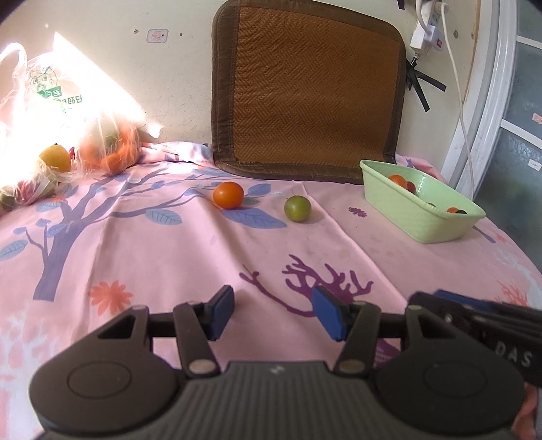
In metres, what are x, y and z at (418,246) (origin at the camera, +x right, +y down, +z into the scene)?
(0.170, 0.016, 0.270)

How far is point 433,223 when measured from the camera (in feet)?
0.83

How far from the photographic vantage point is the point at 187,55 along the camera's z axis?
0.31m

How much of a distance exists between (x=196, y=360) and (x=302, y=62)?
17.70 inches

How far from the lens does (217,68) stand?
13.22 inches

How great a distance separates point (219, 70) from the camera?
0.34 metres

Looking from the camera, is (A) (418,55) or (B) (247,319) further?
(A) (418,55)

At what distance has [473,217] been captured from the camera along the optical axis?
0.26 m

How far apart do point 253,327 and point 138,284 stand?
88mm

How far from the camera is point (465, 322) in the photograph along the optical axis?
110 mm

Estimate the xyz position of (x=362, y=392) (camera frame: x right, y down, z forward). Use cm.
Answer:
(2.0, 3.7, 4.7)

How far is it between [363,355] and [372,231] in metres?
0.24

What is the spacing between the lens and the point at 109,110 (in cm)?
27.5

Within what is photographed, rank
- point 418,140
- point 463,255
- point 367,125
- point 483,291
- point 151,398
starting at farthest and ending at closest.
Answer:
point 418,140 → point 367,125 → point 463,255 → point 483,291 → point 151,398

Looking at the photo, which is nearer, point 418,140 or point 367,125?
point 367,125

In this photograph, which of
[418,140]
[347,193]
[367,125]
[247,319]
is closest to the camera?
[247,319]

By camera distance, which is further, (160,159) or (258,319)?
(160,159)

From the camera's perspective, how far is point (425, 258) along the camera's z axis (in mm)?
251

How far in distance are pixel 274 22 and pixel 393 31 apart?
0.822ft

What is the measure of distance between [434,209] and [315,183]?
185 mm

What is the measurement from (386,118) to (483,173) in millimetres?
343

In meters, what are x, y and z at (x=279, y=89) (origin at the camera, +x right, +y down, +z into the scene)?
(0.005, -0.244, 0.381)

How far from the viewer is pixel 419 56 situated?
385 mm
